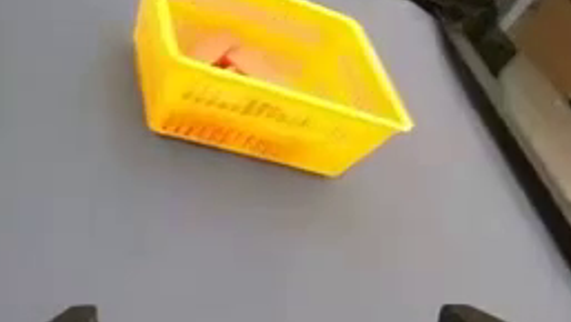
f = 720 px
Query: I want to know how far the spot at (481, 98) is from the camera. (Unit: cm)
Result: Depth: 64.6 centimetres.
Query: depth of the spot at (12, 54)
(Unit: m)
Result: It's about 0.367 metres away.
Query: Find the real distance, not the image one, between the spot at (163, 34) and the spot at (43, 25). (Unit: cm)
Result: That's roughly 8.6 centimetres.
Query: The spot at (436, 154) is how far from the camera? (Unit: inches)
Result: Depth: 21.2 inches.
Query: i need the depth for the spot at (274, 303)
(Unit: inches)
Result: That's 13.3 inches.
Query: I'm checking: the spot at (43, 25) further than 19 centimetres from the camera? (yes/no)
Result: yes
